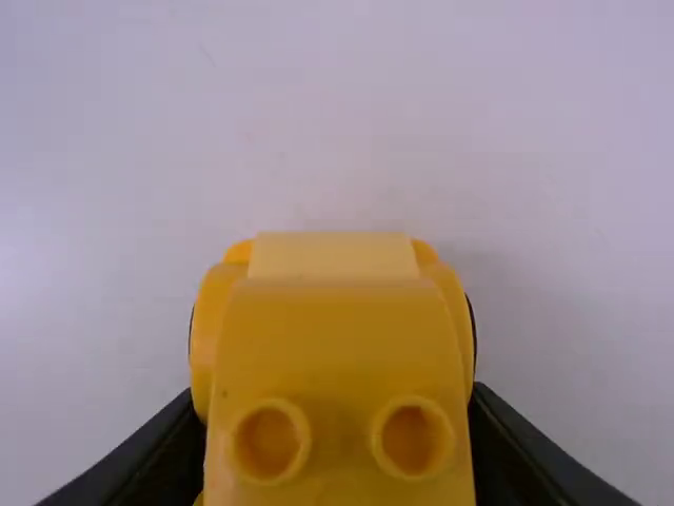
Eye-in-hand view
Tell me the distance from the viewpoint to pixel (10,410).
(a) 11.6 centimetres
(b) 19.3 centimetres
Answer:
a
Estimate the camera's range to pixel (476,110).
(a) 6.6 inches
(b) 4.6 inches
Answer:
b
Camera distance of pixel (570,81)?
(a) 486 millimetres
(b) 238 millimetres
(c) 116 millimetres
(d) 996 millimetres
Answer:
c
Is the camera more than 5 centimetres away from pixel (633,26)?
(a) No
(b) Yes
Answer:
b
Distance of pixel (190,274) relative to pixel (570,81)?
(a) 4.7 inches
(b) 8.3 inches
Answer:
a
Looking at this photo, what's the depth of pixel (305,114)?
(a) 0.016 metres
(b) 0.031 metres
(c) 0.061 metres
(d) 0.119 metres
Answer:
d
